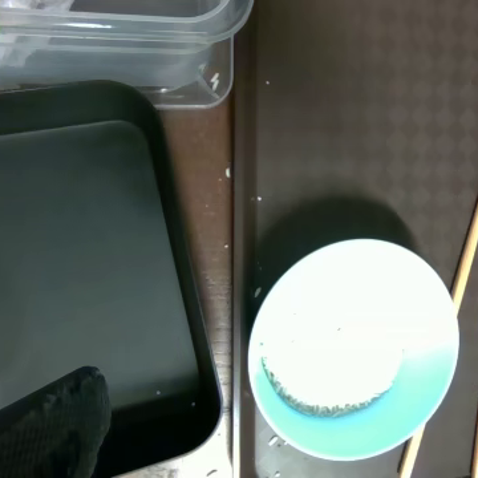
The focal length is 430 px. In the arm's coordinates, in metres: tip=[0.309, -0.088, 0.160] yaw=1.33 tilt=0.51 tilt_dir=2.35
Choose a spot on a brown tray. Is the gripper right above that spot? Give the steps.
Brown tray: pixel (385, 84)
Where the gripper would land: (222, 288)
Offset right in the image ~ 0.101 m
Offset up in the image ~ 0.129 m
Image right, in the arm's axes = (cos(yaw), sin(yaw)) = (cos(1.33), sin(1.33)) = (0.238, 0.971)
Image up, in the arm's axes = (-sin(yaw), cos(yaw)) = (-0.971, 0.238)
Move = offset right * image right + offset up * image up = 0.101 * (0.238, 0.971) + 0.129 * (-0.971, 0.238) = (-0.101, 0.129) m
Target = tip + move = (0.309, -0.088) + (-0.101, 0.129) = (0.208, 0.041) m
Distance to move = sqrt((-0.101)**2 + 0.129**2) = 0.164 m
Lined up (within 0.02 m)? 0.164 >= 0.02, so no
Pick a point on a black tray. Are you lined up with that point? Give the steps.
Black tray: pixel (31, 239)
Where the gripper would land: (222, 288)
Offset right in the image ~ -0.101 m
Offset up in the image ~ 0.028 m
Image right, in the arm's axes = (cos(yaw), sin(yaw)) = (cos(1.33), sin(1.33)) = (0.238, 0.971)
Image up, in the arm's axes = (-sin(yaw), cos(yaw)) = (-0.971, 0.238)
Move = offset right * image right + offset up * image up = -0.101 * (0.238, 0.971) + 0.028 * (-0.971, 0.238) = (-0.051, -0.091) m
Target = tip + move = (0.309, -0.088) + (-0.051, -0.091) = (0.258, -0.179) m
Distance to move = sqrt((-0.051)**2 + (-0.091)**2) = 0.104 m
Lined up (within 0.02 m)? 0.104 >= 0.02, so no
